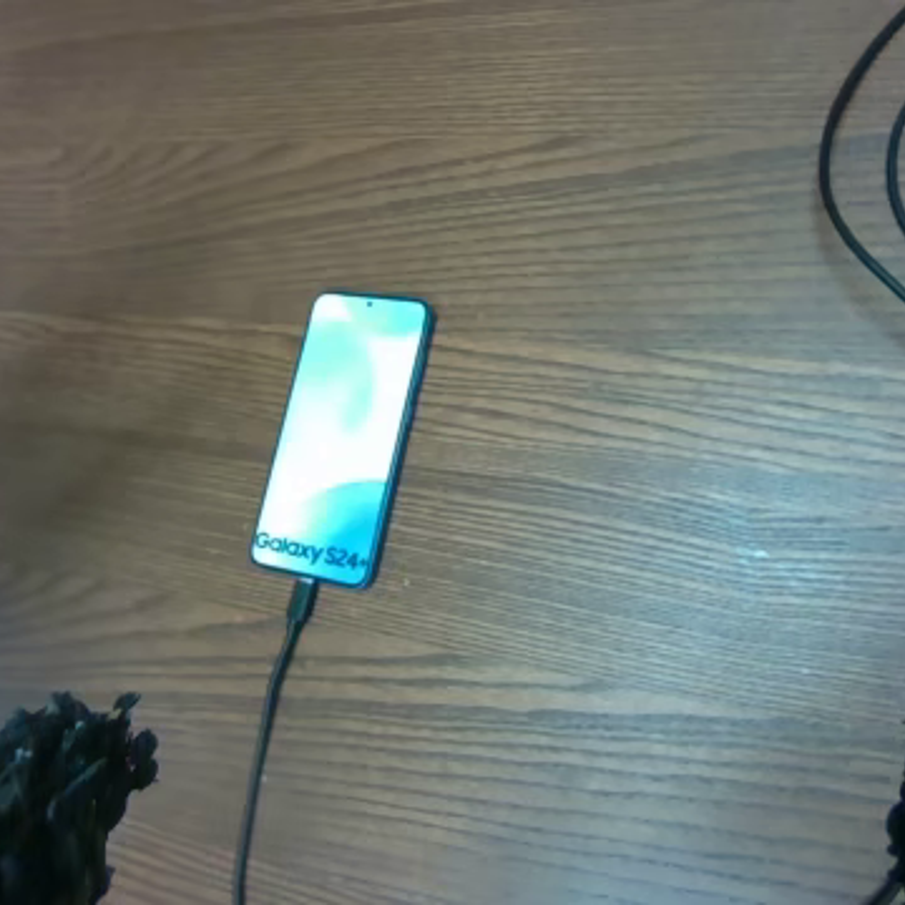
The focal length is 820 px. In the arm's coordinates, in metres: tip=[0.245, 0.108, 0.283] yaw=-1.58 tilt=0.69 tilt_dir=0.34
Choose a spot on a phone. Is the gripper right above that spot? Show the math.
Phone: at (368, 335)
Where the gripper would land: (700, 659)
Error right in the image ≈ -0.173 m
Error up in the image ≈ 0.169 m
Image right, in the arm's axes = (cos(yaw), sin(yaw)) = (cos(-1.58), sin(-1.58)) = (-0.009, -1.000)
Image up, in the arm's axes = (-sin(yaw), cos(yaw)) = (1.000, -0.009)
Move = error right × image right + error up × image up = -0.173 × (-0.009, -1.000) + 0.169 × (1.000, -0.009) = (0.171, 0.171) m
New position = tip + move = (0.245, 0.108) + (0.171, 0.171) = (0.416, 0.279) m
Distance to move = √(0.171² + 0.171²) = 0.242 m
Lined up (within 0.02 m)? 0.242 ≥ 0.02, so no
